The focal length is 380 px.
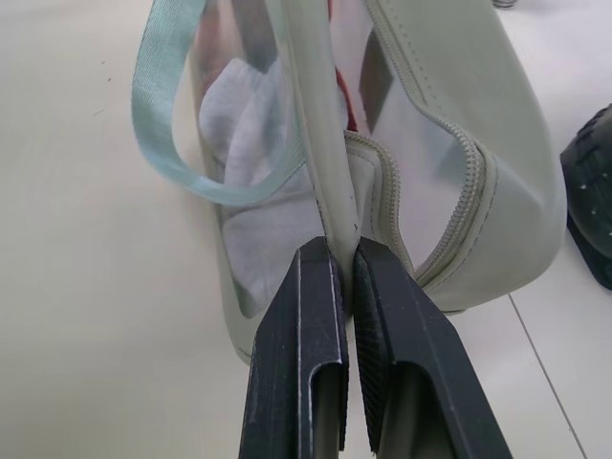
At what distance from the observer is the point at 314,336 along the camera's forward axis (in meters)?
0.062

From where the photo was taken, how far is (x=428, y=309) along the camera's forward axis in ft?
0.220

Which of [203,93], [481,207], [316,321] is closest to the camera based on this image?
[316,321]

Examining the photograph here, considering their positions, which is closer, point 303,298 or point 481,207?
point 303,298

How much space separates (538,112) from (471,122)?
0.078 feet

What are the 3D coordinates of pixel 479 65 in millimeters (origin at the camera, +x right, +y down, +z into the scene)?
(58, -53, 121)

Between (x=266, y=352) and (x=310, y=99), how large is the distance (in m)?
0.057

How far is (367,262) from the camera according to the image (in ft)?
0.251

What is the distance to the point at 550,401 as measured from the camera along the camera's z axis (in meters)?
0.236

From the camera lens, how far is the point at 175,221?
0.219 metres

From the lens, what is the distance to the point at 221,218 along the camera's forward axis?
208 mm

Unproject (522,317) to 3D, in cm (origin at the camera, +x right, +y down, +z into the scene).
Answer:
(15.3, 6.1, 25.8)

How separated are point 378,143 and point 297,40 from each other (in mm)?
34

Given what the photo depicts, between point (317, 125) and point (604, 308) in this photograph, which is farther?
point (604, 308)

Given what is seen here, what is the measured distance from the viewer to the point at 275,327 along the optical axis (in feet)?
0.213

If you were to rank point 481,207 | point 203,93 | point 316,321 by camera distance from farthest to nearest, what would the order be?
point 203,93, point 481,207, point 316,321

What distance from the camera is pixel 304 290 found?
2.79 inches

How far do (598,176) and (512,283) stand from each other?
0.735ft

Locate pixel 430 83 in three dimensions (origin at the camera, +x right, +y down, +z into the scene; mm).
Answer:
(41, -46, 118)

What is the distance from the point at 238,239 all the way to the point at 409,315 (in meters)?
0.139

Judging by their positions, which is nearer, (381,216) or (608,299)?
(381,216)

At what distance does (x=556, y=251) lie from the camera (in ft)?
0.362
